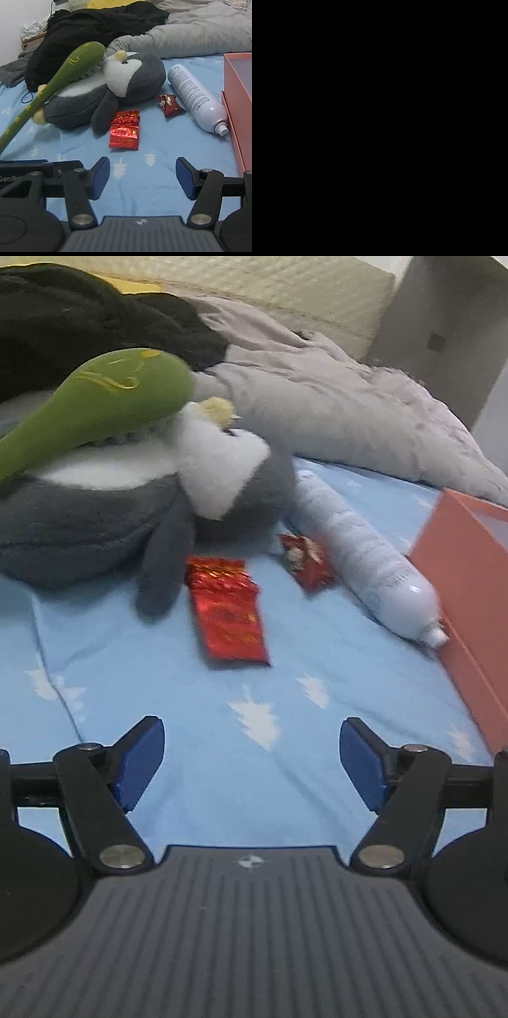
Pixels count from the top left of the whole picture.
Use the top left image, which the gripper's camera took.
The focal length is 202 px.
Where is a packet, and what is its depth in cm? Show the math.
Pixel: (124, 129)
Edge pixels: (109, 129), (139, 130)
Apparent size = sqrt((139 - 109)^2 + (130 - 129)^2) = 30 px
Real size ≈ 5.9 cm
Distance = focal length * real size / apparent size = 202 * 5.9 / 30 = 39.7 cm
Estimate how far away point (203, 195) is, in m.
0.072
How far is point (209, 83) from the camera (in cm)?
50.0
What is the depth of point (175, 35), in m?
0.618
